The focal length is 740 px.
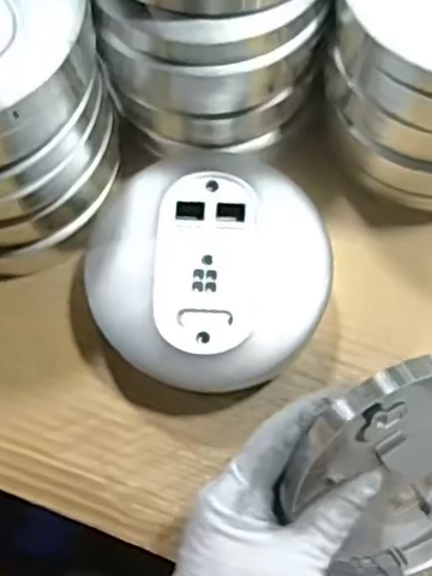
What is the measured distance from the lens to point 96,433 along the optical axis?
16.98 inches

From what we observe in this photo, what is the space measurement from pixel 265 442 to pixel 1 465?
6.97 inches

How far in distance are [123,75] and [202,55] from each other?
1.88 inches

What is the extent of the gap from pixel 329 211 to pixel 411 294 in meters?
0.072

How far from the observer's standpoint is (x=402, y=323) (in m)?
0.442

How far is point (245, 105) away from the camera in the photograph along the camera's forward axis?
1.442ft

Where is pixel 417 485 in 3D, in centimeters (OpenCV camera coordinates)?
(10.8, 10.6, 38.7)

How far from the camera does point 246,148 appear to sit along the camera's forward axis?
1.504ft

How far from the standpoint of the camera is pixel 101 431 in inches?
17.00

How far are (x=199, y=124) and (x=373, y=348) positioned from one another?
170mm

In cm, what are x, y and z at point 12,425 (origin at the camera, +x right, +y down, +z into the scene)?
(-11.9, 8.1, 43.5)

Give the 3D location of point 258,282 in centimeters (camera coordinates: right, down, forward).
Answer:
(2.3, -0.2, 40.3)

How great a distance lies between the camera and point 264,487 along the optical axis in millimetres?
331

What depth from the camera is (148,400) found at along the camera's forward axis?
436 mm

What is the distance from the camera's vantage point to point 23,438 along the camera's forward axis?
430 millimetres

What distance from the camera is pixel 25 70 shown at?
336 mm

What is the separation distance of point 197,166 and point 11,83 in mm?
127

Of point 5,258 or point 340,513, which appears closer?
point 340,513

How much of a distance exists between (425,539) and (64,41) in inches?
12.41

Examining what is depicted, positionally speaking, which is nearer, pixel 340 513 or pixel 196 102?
pixel 340 513
